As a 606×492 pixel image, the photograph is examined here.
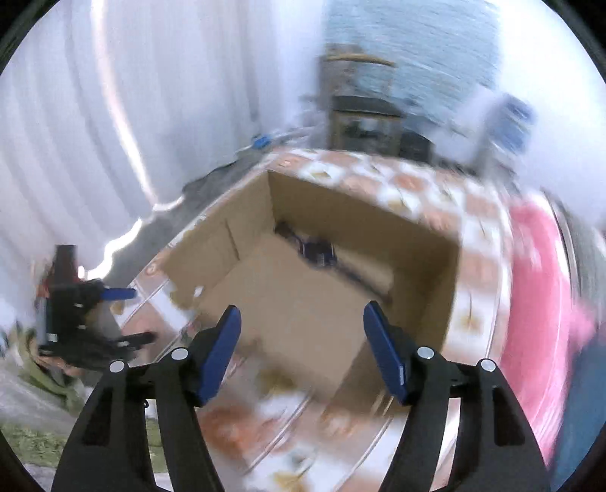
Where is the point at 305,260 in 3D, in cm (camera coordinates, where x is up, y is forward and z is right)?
(-1.7, 36.8, 0.7)

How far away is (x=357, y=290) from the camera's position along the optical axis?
1.084 feet

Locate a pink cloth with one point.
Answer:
(538, 303)

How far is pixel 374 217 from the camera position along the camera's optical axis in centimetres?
32.2

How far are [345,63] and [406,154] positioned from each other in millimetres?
823

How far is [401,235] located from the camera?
1.026 feet

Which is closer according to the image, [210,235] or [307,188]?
[210,235]

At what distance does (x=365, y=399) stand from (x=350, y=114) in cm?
124.7

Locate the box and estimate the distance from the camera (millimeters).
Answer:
[303,288], 338 millimeters

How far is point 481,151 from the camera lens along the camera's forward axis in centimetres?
122.7

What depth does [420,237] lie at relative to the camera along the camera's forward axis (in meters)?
0.292

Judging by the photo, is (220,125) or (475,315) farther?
(220,125)

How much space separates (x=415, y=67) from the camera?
1.129 meters

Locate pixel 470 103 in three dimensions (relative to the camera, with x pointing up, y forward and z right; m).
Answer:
(1.030, 1.065, 1.196)

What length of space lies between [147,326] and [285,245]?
0.887 ft

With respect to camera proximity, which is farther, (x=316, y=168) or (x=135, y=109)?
(x=135, y=109)

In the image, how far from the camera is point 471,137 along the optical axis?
4.064 ft

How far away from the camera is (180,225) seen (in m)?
1.170

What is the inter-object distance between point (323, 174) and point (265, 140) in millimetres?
1323
